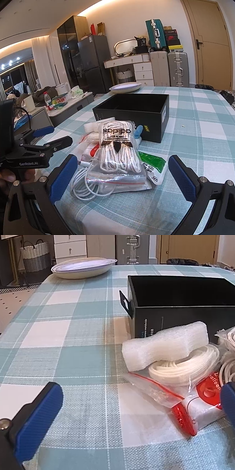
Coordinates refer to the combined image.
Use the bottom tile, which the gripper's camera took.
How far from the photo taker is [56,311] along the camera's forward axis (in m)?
0.35

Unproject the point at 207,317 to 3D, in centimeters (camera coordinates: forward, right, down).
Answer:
(19.8, 10.4, -4.0)

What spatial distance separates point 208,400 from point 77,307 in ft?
0.96

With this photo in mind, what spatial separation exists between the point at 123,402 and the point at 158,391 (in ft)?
0.15

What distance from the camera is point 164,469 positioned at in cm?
13.0

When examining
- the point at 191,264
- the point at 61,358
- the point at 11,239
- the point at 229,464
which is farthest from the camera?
the point at 11,239

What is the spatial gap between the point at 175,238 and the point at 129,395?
8.265ft

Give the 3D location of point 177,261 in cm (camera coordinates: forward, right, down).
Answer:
(131.9, 46.6, -72.1)

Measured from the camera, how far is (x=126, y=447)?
0.15m

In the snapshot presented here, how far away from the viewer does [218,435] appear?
5.77 inches

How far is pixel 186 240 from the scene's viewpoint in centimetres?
206.6

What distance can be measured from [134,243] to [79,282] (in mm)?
1500

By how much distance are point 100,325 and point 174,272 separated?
0.39 m

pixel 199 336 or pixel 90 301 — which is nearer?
pixel 199 336

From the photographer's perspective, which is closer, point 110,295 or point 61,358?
point 61,358

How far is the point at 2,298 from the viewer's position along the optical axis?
1.64 meters

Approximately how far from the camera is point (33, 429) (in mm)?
79

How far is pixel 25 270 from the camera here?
183.1 centimetres

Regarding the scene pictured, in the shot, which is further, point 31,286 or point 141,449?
point 31,286

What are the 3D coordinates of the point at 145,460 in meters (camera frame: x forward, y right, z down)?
(0.139, 0.020, 0.092)

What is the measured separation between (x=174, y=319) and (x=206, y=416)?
0.11m

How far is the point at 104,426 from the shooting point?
0.554 feet

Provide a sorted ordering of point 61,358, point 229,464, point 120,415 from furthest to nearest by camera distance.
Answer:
1. point 61,358
2. point 120,415
3. point 229,464
